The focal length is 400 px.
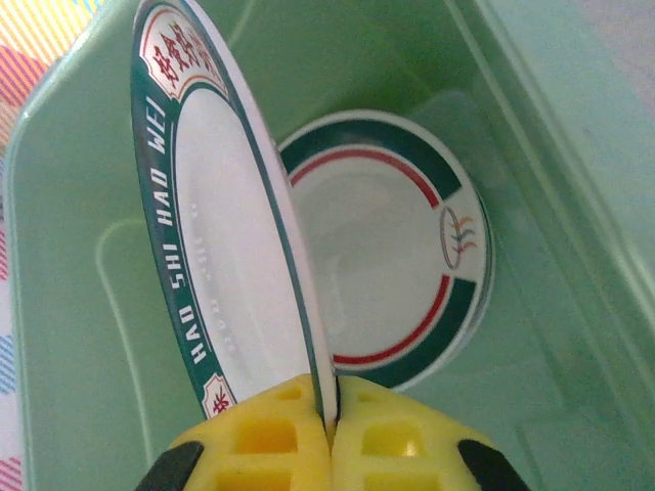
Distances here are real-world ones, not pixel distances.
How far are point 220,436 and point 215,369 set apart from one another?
0.467 feet

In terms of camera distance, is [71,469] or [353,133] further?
[353,133]

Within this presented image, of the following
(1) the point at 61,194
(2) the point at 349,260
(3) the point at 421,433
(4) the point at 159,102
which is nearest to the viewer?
(3) the point at 421,433

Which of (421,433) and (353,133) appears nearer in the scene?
(421,433)

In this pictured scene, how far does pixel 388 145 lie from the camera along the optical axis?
9.78 inches

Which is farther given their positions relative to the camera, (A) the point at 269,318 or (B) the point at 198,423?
(B) the point at 198,423

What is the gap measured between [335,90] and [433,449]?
23.4cm

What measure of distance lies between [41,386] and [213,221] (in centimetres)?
12.0

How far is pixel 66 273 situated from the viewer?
222mm

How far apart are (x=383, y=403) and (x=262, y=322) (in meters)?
0.108

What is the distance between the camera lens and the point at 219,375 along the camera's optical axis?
0.198m

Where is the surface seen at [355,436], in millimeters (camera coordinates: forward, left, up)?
(66, -5, -31)

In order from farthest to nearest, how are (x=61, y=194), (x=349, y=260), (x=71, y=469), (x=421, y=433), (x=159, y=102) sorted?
(x=349, y=260)
(x=61, y=194)
(x=71, y=469)
(x=159, y=102)
(x=421, y=433)

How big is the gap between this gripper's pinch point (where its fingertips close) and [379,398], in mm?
18

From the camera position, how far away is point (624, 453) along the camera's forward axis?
21.2cm

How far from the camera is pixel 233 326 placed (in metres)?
0.192

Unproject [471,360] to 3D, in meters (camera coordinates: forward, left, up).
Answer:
(0.259, -0.096, -0.074)

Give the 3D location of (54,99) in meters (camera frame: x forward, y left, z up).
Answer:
(0.205, 0.138, 0.076)

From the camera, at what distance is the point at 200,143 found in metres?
0.159

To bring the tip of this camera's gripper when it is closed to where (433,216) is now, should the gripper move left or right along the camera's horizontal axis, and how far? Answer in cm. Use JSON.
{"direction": "right", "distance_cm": 6.4}

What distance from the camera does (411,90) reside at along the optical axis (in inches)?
10.66

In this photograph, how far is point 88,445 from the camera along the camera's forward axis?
0.646ft

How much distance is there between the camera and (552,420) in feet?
0.760

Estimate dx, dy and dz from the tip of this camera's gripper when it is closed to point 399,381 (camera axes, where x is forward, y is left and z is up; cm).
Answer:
(14.9, -4.5, -4.6)

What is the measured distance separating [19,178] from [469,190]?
9.69 inches

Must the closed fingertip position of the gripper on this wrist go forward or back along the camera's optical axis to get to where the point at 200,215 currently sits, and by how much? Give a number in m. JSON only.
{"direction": "forward", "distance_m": 0.088}

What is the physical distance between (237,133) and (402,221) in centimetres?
14.3
